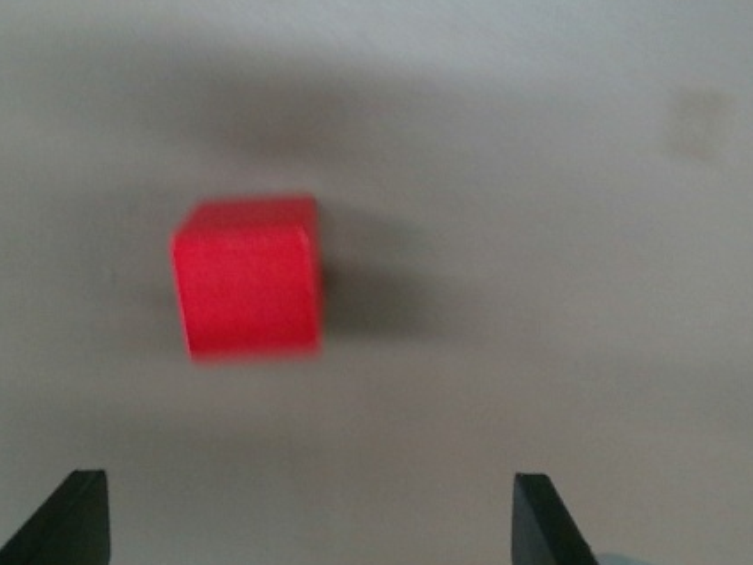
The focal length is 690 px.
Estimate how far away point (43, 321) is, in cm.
30.5
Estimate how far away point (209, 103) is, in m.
0.276
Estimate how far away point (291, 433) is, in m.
0.324
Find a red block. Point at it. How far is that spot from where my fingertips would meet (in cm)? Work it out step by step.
Where the fingertips would meet: at (313, 488), depth ~ 16.4 cm
Red block: at (247, 252), depth ~ 23.8 cm
Ahead = object depth - fingertip depth = 23.8 - 16.4 = 7.4 cm
Right of the fingertips ~ -2.7 cm
Down from the fingertips ~ -5.4 cm
Straight-line distance = sqrt(ahead**2 + right**2 + down**2) = sqrt(7.4**2 + (-2.7)**2 + (-5.4)**2) = 9.6 cm
